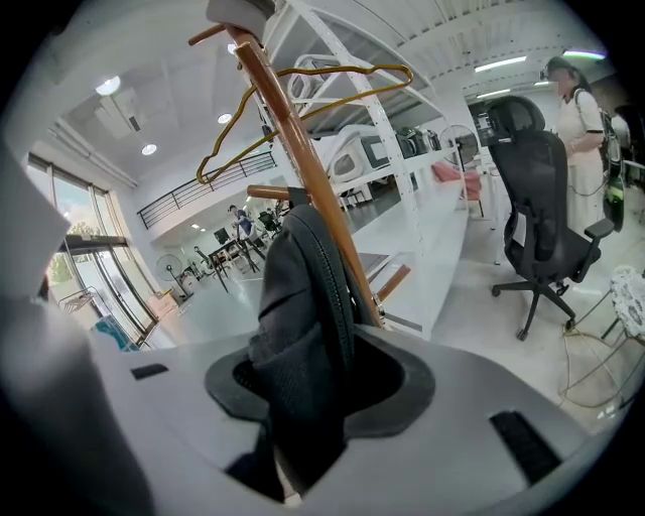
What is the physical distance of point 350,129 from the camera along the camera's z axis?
1.782 feet

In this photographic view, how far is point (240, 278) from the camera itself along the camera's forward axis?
9.113 ft

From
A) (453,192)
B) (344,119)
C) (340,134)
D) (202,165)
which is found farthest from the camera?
(453,192)

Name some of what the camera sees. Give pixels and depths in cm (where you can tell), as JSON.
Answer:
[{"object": "coat rack", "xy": [301, 162], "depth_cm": 17.4}, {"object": "backpack", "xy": [301, 293]}]

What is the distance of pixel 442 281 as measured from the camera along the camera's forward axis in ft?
3.075

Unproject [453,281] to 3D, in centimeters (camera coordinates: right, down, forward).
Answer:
(106.6, 24.0, 100.3)

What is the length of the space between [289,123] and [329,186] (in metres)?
0.096

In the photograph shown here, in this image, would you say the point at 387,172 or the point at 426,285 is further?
the point at 426,285

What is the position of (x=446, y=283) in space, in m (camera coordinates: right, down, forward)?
(0.902, 0.228, 0.907)

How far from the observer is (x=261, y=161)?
220.55 inches

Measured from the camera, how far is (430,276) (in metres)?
1.034

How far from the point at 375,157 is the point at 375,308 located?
65.0 cm

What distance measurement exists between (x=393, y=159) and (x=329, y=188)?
365 millimetres

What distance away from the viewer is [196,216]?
4.517m

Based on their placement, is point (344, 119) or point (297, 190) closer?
point (297, 190)

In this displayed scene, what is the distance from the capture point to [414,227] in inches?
18.88

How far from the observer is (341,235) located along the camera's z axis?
0.674 feet

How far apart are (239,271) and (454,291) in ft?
12.099
